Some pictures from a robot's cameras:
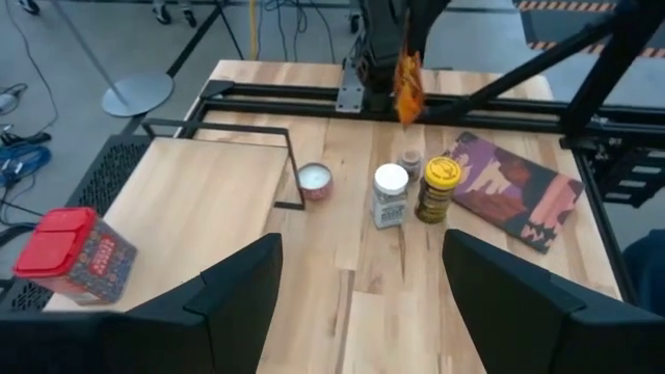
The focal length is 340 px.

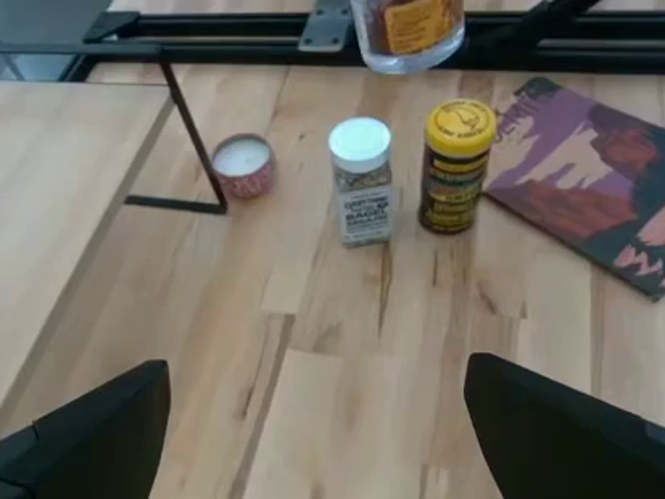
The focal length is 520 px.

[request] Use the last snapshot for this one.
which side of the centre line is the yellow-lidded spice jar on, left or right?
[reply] right
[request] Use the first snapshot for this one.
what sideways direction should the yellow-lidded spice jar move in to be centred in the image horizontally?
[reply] left
